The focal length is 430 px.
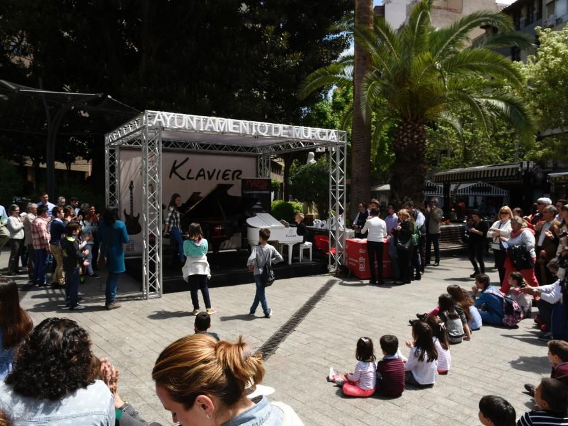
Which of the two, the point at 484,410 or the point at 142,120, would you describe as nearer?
the point at 484,410

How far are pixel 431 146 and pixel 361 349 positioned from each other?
27.9 m

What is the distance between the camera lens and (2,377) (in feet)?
9.17

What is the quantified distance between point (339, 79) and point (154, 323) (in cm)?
1231

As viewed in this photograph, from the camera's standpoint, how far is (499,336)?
261 inches

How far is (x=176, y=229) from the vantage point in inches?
392

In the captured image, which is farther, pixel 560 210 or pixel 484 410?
pixel 560 210

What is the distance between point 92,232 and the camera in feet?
34.7

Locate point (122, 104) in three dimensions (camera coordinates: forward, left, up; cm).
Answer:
(1409, 534, 357)

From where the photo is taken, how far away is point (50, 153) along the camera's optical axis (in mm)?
15673

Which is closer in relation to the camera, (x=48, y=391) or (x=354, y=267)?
(x=48, y=391)

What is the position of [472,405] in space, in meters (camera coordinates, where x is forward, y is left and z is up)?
(4.37, -1.88, -1.92)

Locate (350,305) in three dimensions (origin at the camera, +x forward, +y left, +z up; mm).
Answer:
(8387, -1278, -1792)

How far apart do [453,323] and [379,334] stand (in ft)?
3.50

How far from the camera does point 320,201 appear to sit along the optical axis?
22646 millimetres

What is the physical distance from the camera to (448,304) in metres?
5.97

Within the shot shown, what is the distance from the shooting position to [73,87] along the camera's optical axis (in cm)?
1786

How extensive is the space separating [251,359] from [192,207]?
390 inches

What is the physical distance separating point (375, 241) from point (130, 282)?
5945mm

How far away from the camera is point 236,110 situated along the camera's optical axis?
18260 millimetres

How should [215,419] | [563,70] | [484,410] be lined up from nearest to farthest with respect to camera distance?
[215,419] < [484,410] < [563,70]

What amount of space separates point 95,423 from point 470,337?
19.4 feet

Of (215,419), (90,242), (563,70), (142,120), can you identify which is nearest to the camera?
(215,419)
